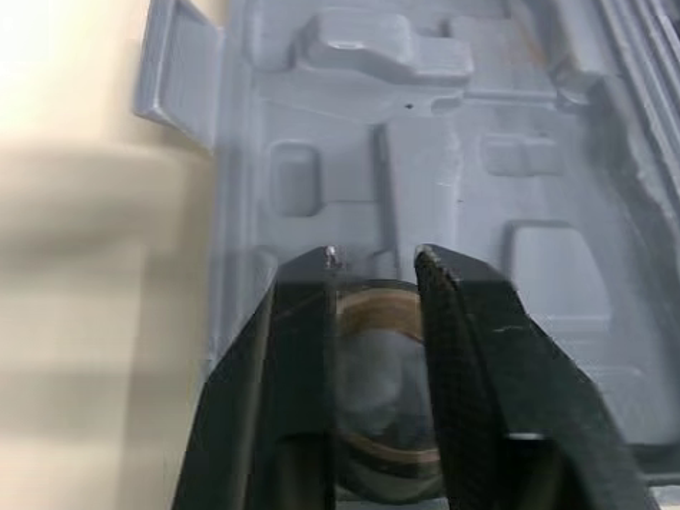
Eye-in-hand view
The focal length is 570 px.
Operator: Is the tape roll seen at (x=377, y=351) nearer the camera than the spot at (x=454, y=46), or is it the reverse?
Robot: the tape roll seen at (x=377, y=351)
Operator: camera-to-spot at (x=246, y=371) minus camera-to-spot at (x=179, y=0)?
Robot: -6.5 cm
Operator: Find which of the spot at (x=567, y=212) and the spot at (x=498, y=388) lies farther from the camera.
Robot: the spot at (x=567, y=212)
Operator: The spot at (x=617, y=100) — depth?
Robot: 16.6 cm
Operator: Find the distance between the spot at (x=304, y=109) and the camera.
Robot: 15.4 cm
